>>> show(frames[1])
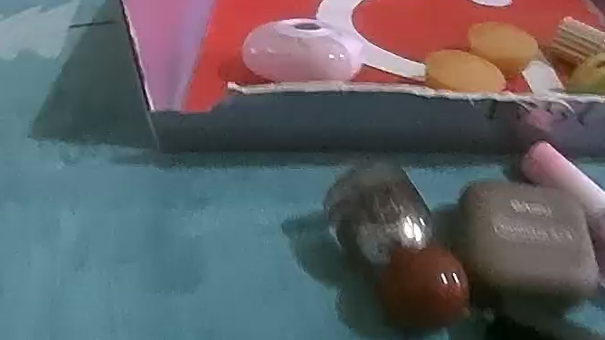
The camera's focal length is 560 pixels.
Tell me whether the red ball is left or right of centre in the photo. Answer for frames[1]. Right
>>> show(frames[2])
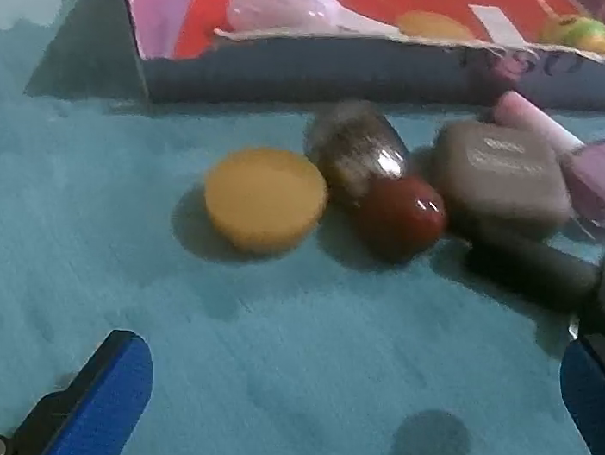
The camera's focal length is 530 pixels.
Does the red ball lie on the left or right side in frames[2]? Right
